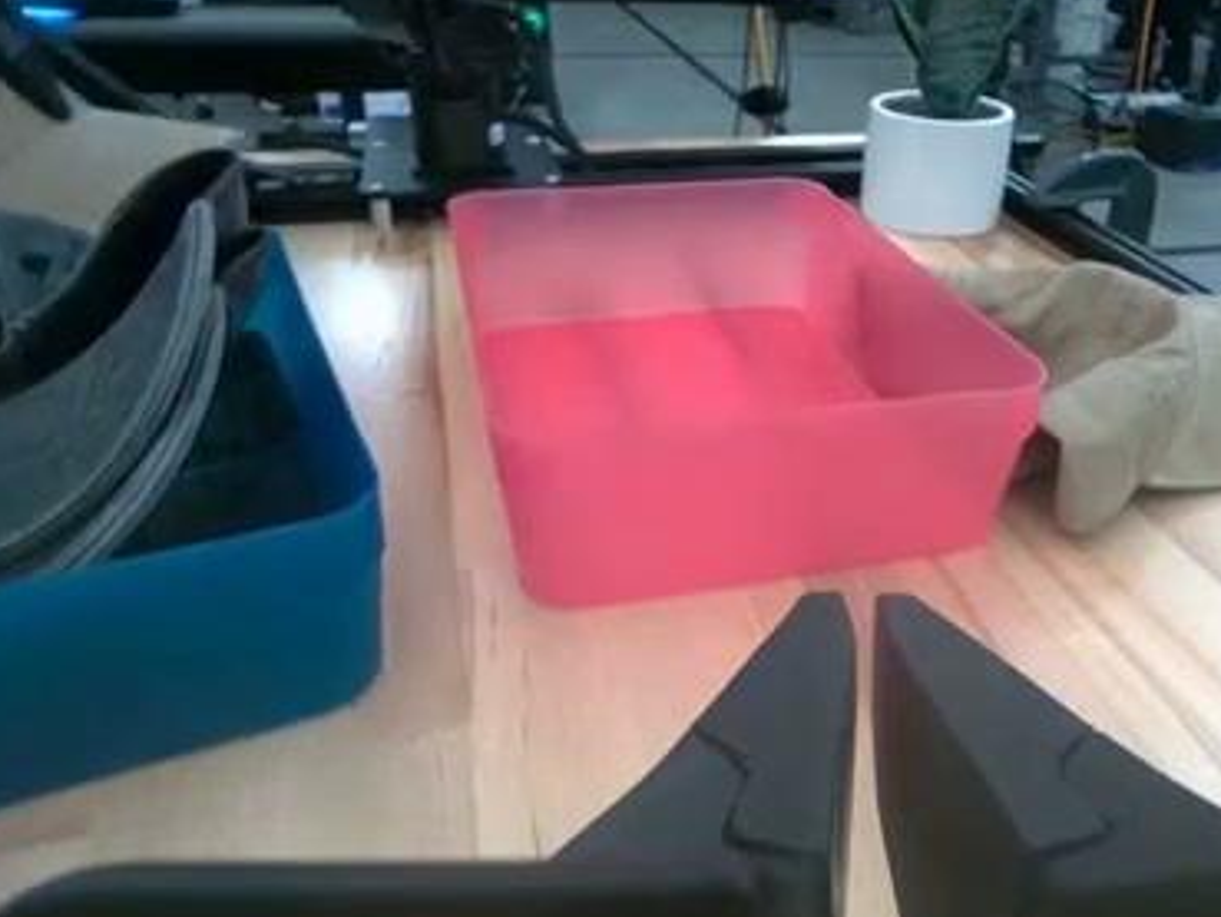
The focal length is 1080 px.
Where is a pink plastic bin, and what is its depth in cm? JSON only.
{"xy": [660, 435], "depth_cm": 32.8}
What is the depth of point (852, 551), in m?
0.38
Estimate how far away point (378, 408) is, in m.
0.47
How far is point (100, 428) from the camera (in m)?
0.29
